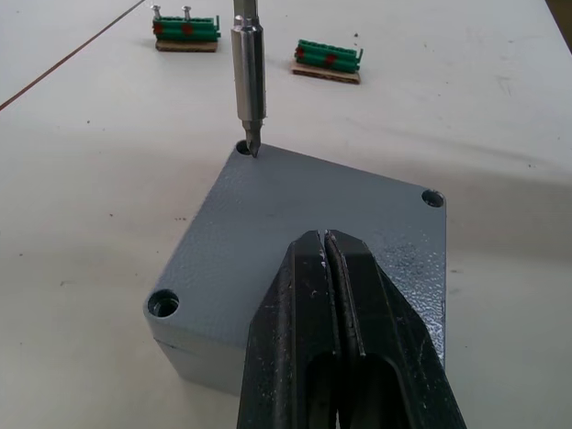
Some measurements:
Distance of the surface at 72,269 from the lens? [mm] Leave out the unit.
156

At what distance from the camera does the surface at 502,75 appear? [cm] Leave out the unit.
31.1

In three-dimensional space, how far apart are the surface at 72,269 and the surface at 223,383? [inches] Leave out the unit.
3.4

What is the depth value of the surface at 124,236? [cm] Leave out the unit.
16.8

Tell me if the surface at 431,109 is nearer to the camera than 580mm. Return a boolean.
True

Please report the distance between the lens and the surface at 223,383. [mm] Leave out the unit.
121

